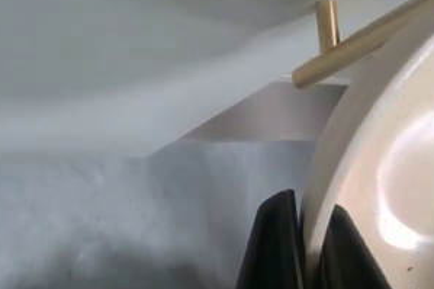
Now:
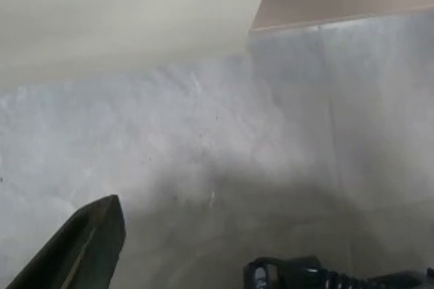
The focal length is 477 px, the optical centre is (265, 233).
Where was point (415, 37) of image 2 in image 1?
[272, 156]
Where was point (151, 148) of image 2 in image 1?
[51, 227]
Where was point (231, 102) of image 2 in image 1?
[127, 193]
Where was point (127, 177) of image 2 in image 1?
[24, 252]
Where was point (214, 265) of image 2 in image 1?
out of view
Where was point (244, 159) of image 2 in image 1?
[135, 241]
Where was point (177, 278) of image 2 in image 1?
out of view
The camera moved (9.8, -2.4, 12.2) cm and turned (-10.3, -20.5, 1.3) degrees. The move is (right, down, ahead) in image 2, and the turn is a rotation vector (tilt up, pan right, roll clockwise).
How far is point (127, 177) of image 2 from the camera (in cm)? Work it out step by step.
In image 1: (24, 252)
Lens distortion: small
Without the rotation = (24, 252) rotated by (10.3, 20.5, -1.3) degrees = (211, 171)
Shift in x = 211 − 127 = 84 px
Pixels from centre = 211 − 265 = -54 px
Depth = (focal length × move right − pixels from centre × move ahead) ÷ shift = (477 × 9.8 − (-54) × 12.2) ÷ 84 = (4674.6 − (-658.8)) ÷ 84 = 5333.4 ÷ 84 = 63.5 cm
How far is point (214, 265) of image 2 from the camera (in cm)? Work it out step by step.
In image 1: out of view, so can't triangulate
Depth by eye ≈ 68.3 cm
